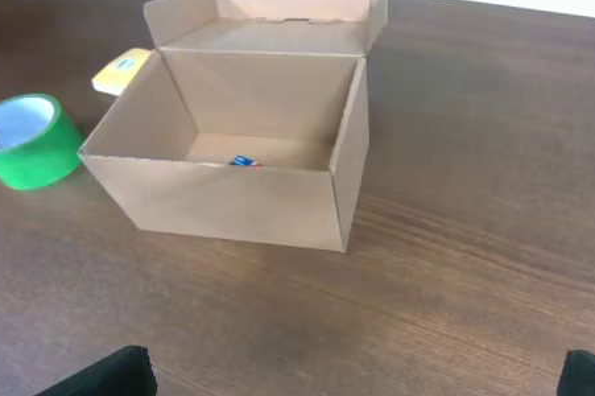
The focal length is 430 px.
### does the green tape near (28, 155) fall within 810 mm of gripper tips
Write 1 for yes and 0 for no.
1

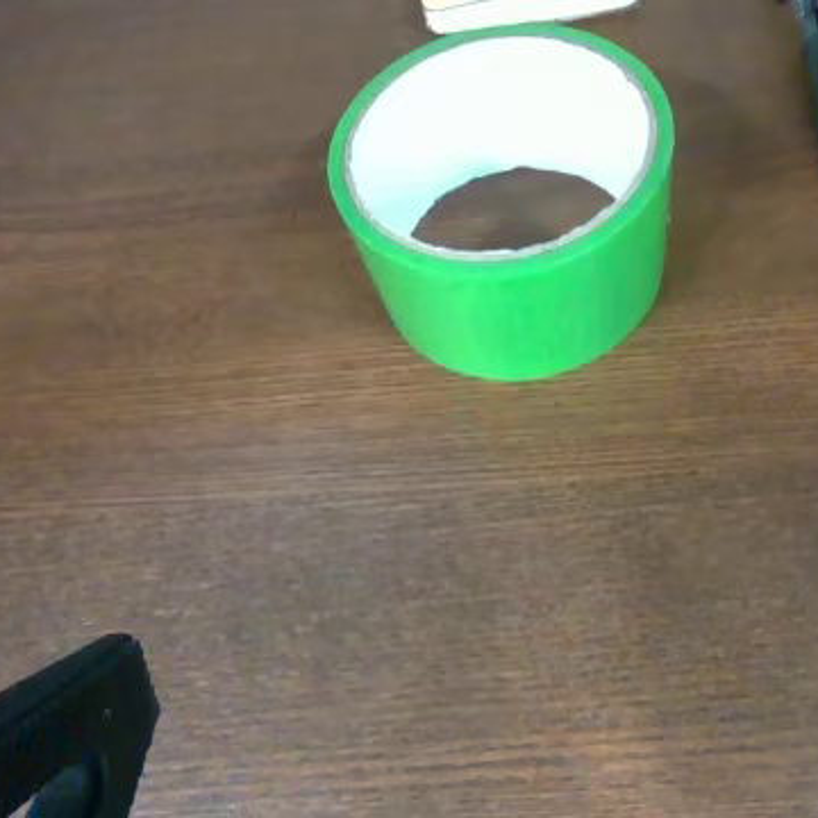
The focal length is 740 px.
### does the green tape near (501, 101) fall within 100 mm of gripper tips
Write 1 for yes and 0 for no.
0

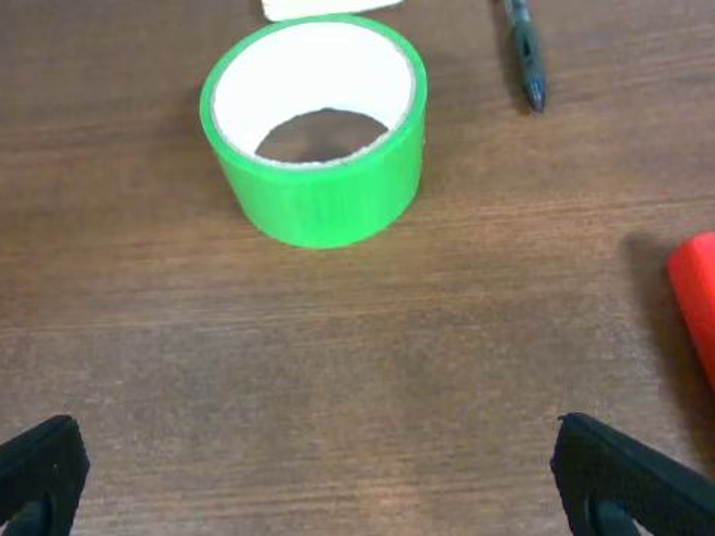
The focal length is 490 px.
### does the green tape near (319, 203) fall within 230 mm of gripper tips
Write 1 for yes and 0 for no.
1

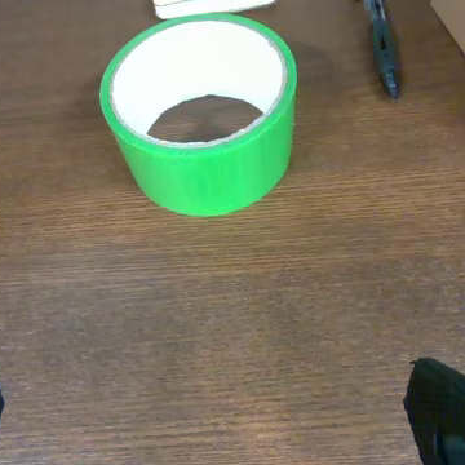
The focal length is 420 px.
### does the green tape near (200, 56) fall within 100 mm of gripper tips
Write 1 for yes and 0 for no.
0

